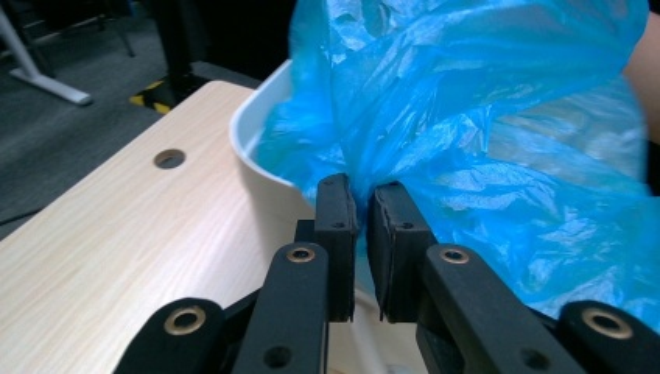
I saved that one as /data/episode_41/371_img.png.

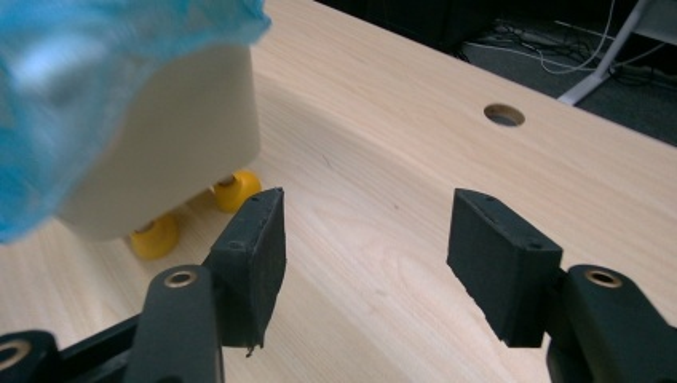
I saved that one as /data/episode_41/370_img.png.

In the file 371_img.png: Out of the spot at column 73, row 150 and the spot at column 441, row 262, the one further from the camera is the spot at column 73, row 150.
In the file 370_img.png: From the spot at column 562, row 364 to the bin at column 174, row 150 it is 21 cm.
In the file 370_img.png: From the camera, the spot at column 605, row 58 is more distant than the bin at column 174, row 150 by 143 cm.
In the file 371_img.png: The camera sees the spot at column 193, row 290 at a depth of 40 cm.
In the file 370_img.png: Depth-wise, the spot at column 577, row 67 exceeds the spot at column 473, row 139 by 140 cm.
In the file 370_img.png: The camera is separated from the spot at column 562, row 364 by 6 cm.
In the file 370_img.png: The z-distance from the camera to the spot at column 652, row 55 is 172 cm.
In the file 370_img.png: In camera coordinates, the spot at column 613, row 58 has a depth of 161 cm.
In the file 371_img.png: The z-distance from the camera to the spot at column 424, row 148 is 11 cm.
